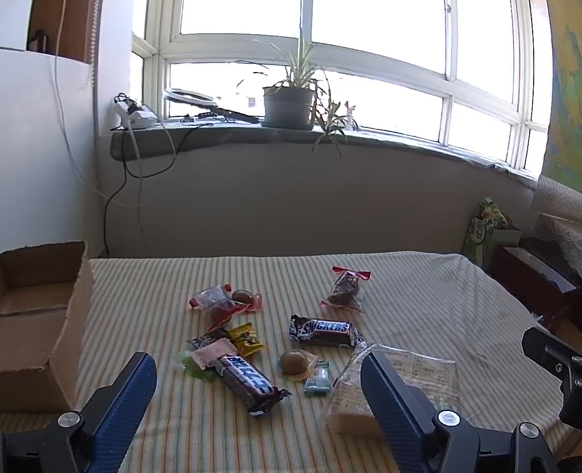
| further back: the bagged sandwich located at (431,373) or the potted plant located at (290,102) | potted plant |
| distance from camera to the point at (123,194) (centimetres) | 69.8 |
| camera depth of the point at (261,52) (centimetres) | 130.5 |
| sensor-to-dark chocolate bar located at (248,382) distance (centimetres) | 23.4 |
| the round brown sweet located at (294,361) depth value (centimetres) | 27.6 |
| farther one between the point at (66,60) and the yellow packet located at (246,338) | point at (66,60) |
